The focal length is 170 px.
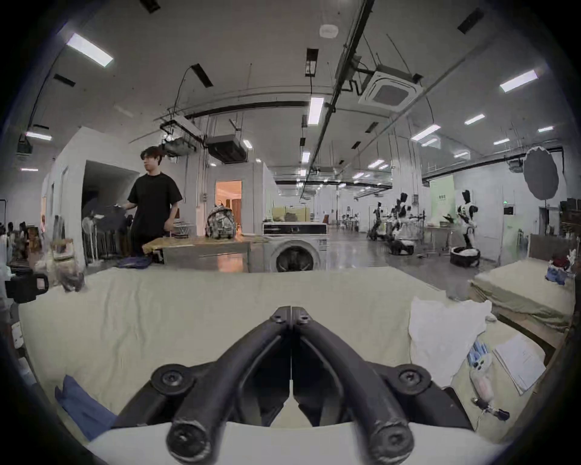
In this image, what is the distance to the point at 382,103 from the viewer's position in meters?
2.52

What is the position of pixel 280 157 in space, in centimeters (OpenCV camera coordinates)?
(-50.1, -373.1, 804.0)

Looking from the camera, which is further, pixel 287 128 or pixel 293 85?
pixel 287 128

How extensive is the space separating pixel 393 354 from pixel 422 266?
3.34 meters

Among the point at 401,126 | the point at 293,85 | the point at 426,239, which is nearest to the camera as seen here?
the point at 293,85

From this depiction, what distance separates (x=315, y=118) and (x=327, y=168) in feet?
13.03

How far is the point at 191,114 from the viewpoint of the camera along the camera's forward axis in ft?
11.41

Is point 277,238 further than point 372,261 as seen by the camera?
No

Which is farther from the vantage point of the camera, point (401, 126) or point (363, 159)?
point (363, 159)

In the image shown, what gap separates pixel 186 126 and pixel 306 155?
5049 mm

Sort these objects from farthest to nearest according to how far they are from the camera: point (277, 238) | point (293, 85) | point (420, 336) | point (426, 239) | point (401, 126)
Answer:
point (401, 126) → point (426, 239) → point (293, 85) → point (277, 238) → point (420, 336)

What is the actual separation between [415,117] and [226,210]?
25.379ft

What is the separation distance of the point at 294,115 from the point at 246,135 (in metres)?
2.40

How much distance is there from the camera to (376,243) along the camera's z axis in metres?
5.58

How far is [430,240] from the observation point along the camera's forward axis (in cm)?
434.2

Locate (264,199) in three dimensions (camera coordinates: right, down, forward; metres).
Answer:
(-1.028, -1.309, 6.644)

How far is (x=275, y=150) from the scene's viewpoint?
7828mm

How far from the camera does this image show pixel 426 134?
3449mm

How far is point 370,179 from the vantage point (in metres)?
7.47

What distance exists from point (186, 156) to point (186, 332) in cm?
707.9

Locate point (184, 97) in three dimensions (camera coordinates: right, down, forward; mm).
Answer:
(-3160, -4023, 3421)

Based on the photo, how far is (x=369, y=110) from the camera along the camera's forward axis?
5116 millimetres

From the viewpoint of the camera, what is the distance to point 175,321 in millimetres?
443
